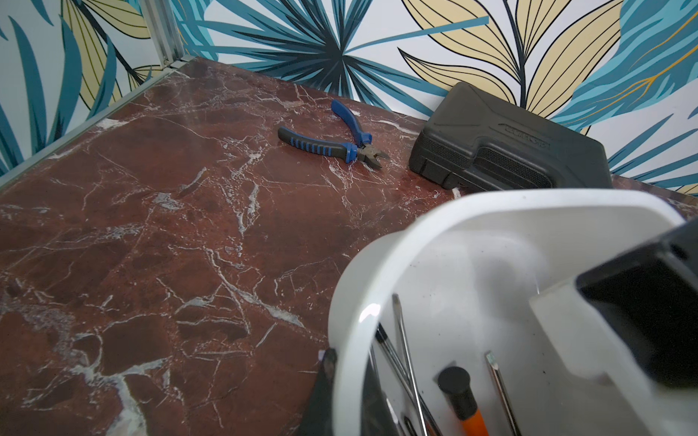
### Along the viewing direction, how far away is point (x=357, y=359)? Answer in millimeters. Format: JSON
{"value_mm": 69}

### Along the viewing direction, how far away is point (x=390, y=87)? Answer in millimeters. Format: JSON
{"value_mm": 446}

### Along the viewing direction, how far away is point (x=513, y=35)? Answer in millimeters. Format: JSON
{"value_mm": 370}

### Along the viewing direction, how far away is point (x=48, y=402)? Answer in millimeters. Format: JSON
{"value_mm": 158}

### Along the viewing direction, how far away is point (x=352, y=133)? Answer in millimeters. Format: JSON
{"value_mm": 377}

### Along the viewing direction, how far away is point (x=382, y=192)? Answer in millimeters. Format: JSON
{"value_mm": 320}

